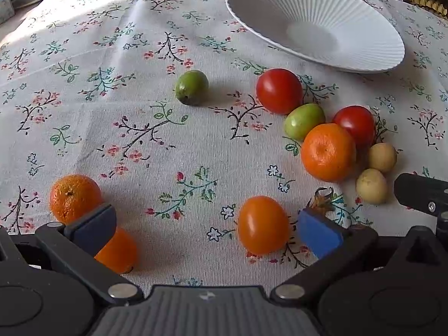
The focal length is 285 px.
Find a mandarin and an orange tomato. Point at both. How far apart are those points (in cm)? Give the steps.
Mandarin: pixel (75, 198), depth ≈ 16.0 cm
Orange tomato: pixel (263, 224), depth ≈ 15.5 cm
Difference in the image plane ≈ 11.4 cm
Depth difference = 16.0 - 15.5 = 0.5 cm
Straight-line distance = √(difference in the image plane² + depth difference²) = √(11.4² + 0.5²) = 11.4 cm
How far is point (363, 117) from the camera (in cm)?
19.5
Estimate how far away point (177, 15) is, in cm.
32.2
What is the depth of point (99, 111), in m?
0.23
